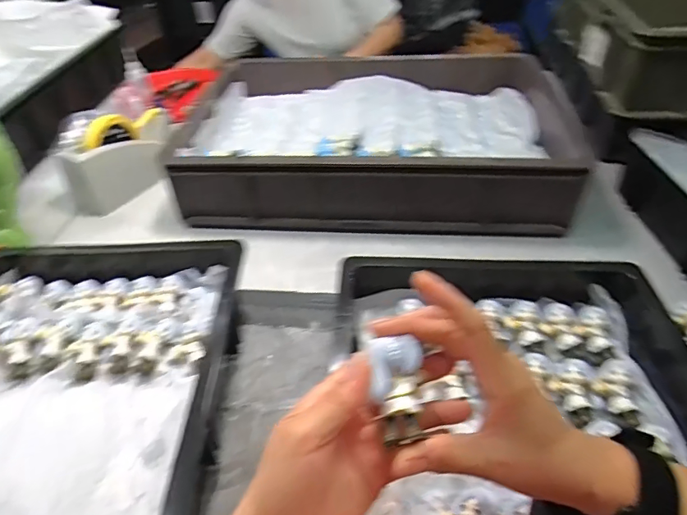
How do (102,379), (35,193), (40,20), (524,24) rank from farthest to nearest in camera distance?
(524,24)
(40,20)
(35,193)
(102,379)

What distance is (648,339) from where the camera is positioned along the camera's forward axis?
438mm

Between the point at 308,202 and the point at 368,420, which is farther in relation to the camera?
the point at 308,202

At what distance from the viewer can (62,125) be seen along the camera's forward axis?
2.735 feet

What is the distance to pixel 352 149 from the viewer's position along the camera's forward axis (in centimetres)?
67.7

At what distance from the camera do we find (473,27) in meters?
1.700

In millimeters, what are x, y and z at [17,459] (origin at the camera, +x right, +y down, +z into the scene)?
(-265, 164, 371)

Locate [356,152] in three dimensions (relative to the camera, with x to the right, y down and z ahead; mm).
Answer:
(18, -152, 676)

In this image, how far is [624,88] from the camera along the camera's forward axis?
0.599m

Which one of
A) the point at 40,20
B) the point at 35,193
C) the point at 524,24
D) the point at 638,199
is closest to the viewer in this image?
the point at 638,199

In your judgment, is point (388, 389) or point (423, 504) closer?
point (388, 389)

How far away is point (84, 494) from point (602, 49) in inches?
31.77

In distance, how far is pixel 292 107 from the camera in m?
0.801

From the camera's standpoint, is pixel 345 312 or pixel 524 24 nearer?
pixel 345 312

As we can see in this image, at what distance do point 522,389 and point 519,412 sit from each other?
0.52 inches

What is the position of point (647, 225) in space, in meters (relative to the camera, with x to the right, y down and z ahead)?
(0.373, -0.040, 0.590)

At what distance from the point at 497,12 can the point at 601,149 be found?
143.3 cm

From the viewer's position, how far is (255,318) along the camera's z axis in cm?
53.7

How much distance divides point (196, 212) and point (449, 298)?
0.484m

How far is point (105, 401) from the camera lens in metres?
0.421

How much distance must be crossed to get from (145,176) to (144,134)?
0.091 m

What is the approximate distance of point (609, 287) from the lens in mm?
476

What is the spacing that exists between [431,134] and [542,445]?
1.753 ft
